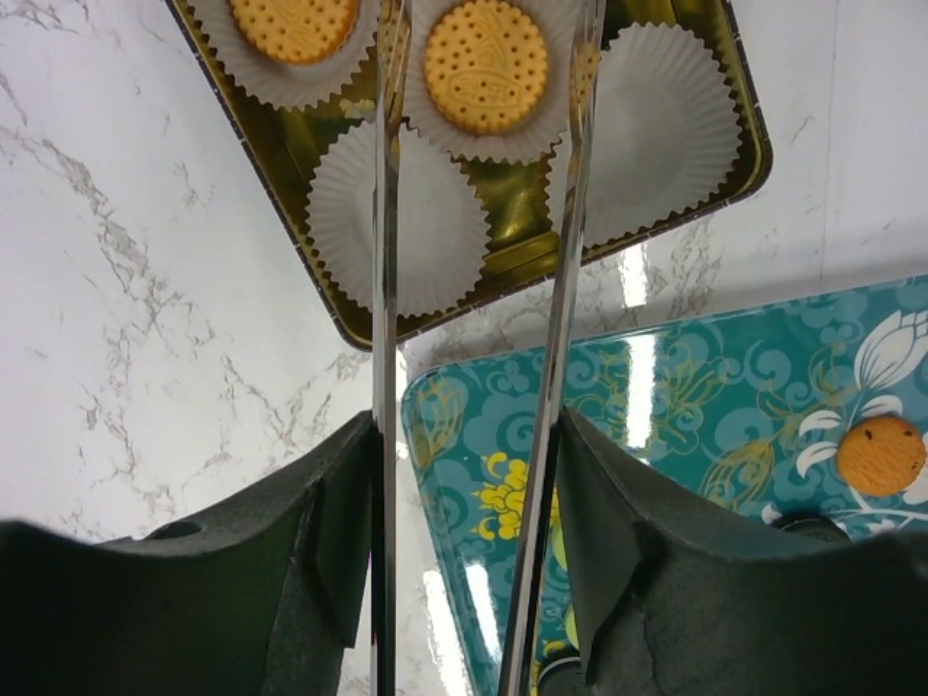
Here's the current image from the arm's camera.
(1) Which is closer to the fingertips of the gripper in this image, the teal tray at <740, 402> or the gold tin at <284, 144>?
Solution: the gold tin
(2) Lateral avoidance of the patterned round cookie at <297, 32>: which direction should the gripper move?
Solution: right
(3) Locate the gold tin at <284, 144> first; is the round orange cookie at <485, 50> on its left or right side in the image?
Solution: right
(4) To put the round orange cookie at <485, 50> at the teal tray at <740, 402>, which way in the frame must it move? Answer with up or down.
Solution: down
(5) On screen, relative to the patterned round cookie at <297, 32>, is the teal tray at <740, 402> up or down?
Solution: down
